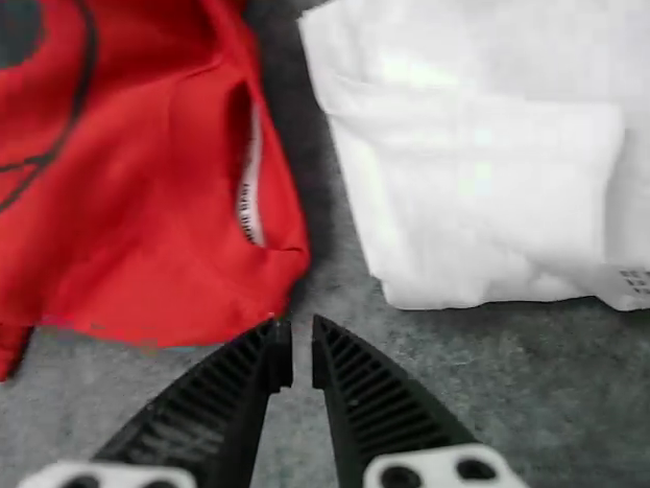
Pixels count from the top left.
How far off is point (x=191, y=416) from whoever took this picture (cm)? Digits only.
8.9

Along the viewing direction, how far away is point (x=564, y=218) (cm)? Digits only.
15.7

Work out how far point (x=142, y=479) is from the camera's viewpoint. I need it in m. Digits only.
0.071

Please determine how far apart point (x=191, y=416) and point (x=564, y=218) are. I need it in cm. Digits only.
13.0

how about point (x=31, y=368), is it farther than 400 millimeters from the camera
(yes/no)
No

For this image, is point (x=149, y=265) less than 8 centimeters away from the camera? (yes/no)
No

